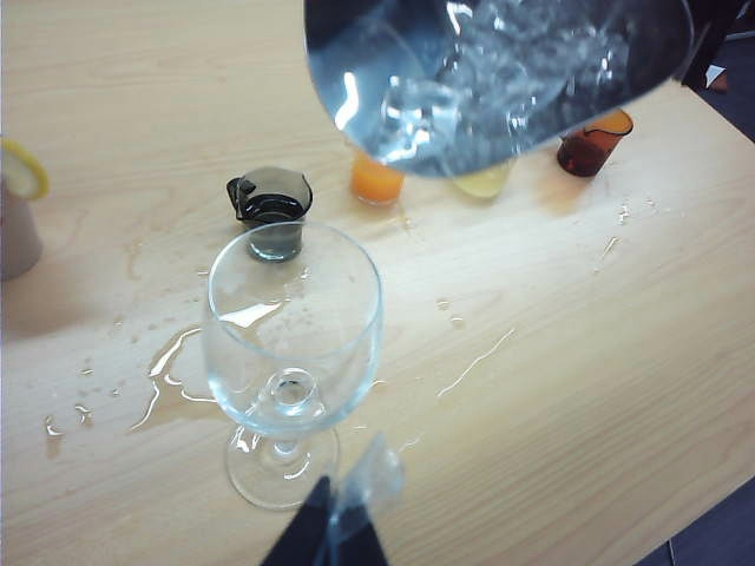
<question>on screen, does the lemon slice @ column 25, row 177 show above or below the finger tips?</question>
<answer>The lemon slice @ column 25, row 177 appears above the finger tips in the photo.</answer>
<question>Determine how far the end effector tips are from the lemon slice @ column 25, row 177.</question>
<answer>The gap is 34.2 cm.</answer>
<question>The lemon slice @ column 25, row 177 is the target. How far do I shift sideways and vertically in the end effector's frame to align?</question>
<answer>Shift 22.0 cm to the left and 2.5 cm down.</answer>
